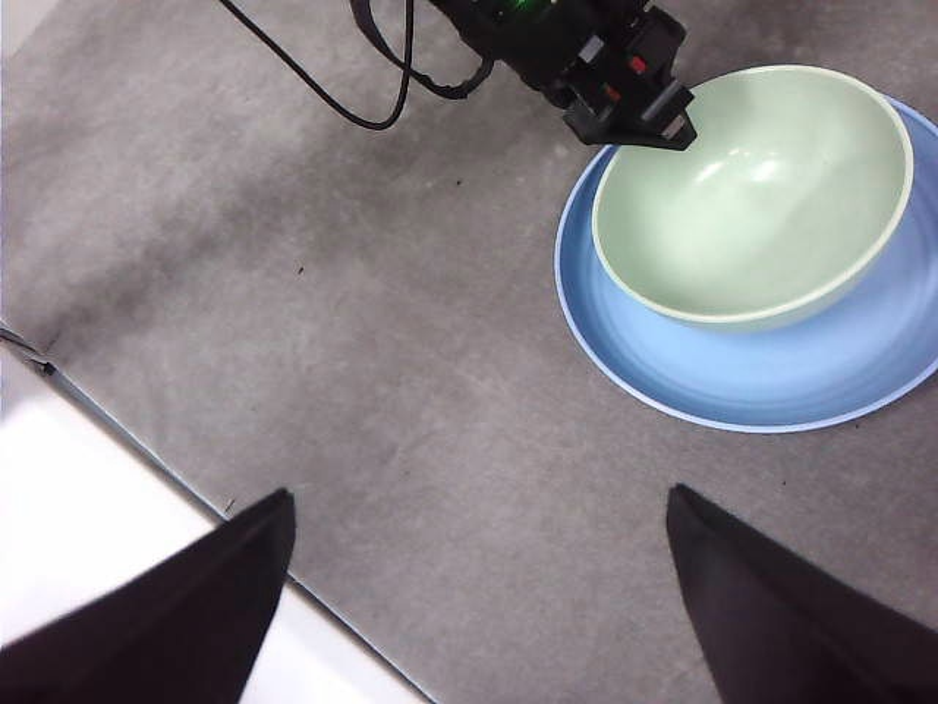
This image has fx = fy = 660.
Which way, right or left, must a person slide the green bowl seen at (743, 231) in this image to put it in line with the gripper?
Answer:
Left
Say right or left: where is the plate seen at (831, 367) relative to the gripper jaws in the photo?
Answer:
Right
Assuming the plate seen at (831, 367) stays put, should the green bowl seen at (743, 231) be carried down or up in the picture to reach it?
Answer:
Down
